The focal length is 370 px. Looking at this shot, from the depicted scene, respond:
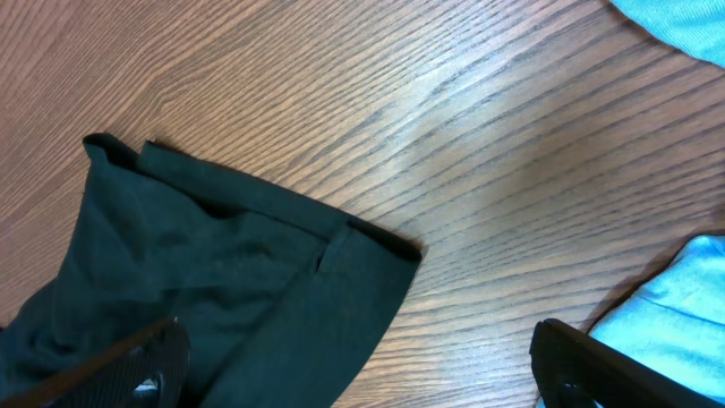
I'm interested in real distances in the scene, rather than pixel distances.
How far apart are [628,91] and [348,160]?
0.500 feet

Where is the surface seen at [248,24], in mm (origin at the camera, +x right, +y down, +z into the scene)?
(-72, -115, 237)

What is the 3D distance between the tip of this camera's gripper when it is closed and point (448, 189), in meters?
0.142

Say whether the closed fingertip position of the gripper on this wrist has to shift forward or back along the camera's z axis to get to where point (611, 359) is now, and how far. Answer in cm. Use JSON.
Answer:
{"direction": "back", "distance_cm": 2.7}

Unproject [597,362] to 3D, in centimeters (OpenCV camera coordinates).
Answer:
(4.6, 3.1, 7.0)

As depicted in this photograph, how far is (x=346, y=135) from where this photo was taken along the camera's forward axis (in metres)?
0.233

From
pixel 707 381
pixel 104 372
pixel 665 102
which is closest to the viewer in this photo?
pixel 104 372

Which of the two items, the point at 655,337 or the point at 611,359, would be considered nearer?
the point at 611,359

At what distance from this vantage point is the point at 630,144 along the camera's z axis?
0.592ft

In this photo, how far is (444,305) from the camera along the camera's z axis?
9.43 inches

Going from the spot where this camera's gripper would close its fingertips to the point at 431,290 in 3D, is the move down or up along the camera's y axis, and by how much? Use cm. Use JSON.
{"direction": "down", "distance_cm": 2.3}

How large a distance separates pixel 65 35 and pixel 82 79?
3.6cm

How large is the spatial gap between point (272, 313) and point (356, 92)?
0.599 feet

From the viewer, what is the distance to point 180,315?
32.2 centimetres

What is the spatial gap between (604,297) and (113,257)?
0.374 metres

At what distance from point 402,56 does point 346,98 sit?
42 millimetres

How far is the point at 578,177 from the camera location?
0.193 meters

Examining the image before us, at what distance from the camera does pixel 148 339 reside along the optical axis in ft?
0.256

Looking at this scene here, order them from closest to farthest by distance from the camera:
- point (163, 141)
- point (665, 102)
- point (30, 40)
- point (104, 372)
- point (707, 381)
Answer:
point (104, 372)
point (665, 102)
point (707, 381)
point (163, 141)
point (30, 40)

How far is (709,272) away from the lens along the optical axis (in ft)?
0.578

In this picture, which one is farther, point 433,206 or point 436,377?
point 436,377

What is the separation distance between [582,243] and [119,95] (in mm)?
346

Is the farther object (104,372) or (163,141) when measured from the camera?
(163,141)

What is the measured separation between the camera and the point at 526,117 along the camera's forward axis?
0.637 ft

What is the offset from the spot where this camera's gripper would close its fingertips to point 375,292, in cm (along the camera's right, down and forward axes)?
(1.2, 2.8, 16.0)

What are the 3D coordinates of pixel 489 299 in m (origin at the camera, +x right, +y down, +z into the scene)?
(0.081, 0.061, 0.228)

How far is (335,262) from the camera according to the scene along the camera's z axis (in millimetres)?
260
